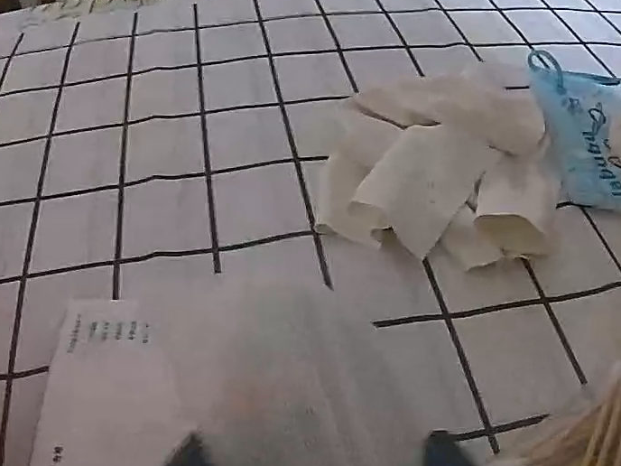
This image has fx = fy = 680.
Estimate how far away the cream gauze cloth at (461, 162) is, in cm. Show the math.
Real size ≈ 9.6 cm
Edges: (338, 134), (560, 185)
Apparent size = sqrt((560 - 338)^2 + (185 - 134)^2) = 228 px
Depth = focal length * real size / apparent size = 680 * 9.6 / 228 = 28.6 cm
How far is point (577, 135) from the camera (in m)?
0.285
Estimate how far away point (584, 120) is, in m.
0.290
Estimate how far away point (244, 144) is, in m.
0.295
